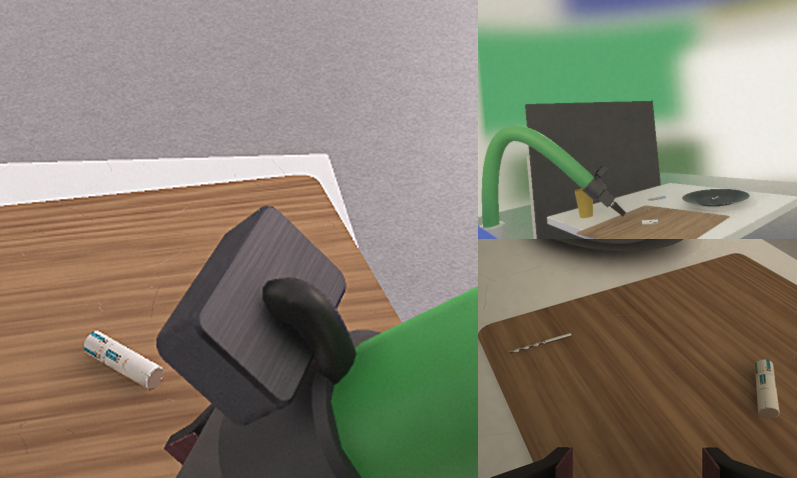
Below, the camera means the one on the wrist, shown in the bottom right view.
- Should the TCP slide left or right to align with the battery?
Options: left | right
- right
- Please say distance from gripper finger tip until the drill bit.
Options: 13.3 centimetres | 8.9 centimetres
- 13.3 centimetres
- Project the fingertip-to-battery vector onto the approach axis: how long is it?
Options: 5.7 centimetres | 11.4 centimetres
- 5.7 centimetres
